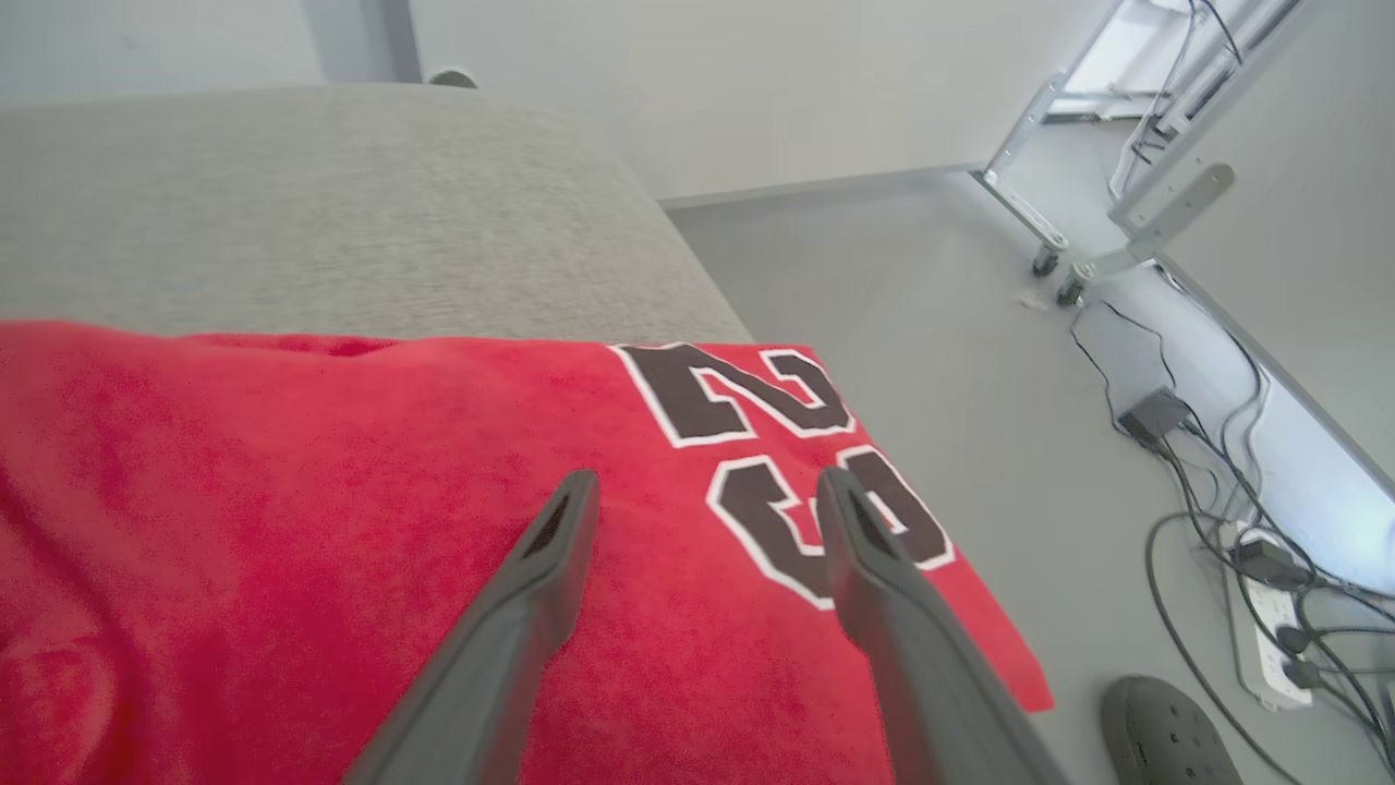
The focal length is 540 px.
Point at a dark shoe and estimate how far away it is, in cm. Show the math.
Location: (1155, 741)
Edges: (1101, 729), (1215, 729)
Size in pixels = 1215 - 1101 = 114 px
Actual size ~ 9.5 cm
Distance = focal length * actual size / size in pixels = 540 * 9.5 / 114 = 45.0 cm
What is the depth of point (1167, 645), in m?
0.534
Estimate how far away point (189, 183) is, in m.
0.217
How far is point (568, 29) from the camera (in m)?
0.497
